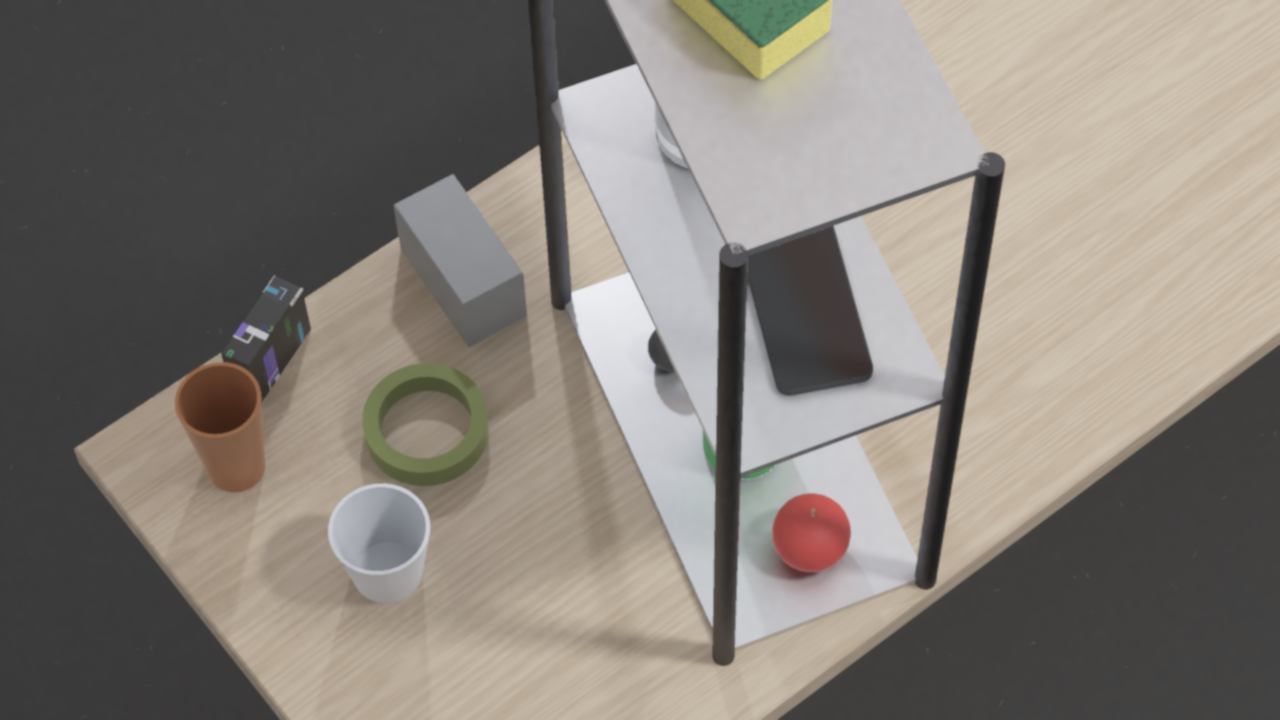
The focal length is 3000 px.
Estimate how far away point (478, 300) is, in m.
2.453
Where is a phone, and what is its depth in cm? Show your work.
Position in the image: (809, 315)
Opposite edges: (761, 328), (855, 302)
Span in pixels = √((855 - 761)² + (328 - 302)²) = 98 px
Actual span ≈ 7.1 cm
Depth = focal length × actual span / span in pixels = 3000 × 7.1 / 98 = 217.3 cm
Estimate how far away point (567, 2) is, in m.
3.447
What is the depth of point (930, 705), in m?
3.006
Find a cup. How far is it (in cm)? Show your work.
Position in the image: (381, 540)
Opposite edges: (354, 491), (416, 587)
Span in pixels = √((416 - 354)² + (587 - 491)²) = 114 px
Actual span ≈ 9.0 cm
Depth = focal length × actual span / span in pixels = 3000 × 9.0 / 114 = 236.8 cm
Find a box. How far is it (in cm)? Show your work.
Position in the image: (270, 333)
Opposite edges: (247, 369), (302, 288)
Span in pixels = √((302 - 247)² + (369 - 288)²) = 98 px
Actual span ≈ 8.4 cm
Depth = focal length × actual span / span in pixels = 3000 × 8.4 / 98 = 257.1 cm
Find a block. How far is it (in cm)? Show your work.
Position in the image: (461, 260)
Opposite edges: (416, 194), (506, 326)
Span in pixels = √((506 - 416)² + (326 - 194)²) = 160 px
Actual span ≈ 13.3 cm
Depth = focal length × actual span / span in pixels = 3000 × 13.3 / 160 = 249.4 cm
